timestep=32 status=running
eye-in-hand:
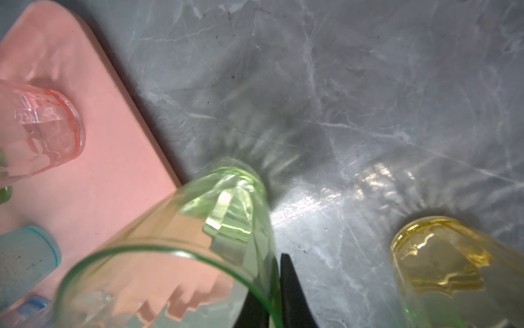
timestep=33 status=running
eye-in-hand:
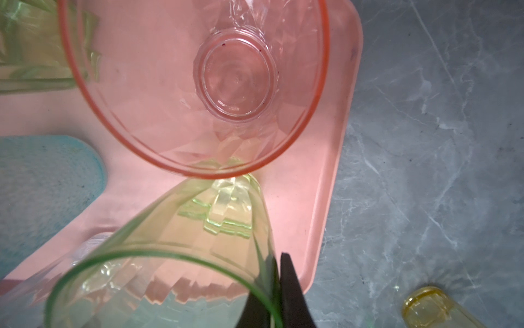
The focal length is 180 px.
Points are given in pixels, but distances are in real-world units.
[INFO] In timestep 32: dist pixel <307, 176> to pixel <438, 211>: 9.2 centimeters
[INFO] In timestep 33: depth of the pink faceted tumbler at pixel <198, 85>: 14.6 centimeters
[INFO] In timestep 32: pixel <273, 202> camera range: 15.1 centimeters
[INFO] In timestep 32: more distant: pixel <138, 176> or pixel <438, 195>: pixel <138, 176>
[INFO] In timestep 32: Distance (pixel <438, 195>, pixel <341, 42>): 11.5 centimeters
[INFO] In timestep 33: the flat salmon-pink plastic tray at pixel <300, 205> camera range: 18.1 centimeters
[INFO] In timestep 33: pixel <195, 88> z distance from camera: 14.6 centimeters
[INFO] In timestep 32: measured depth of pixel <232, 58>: 12.9 centimeters
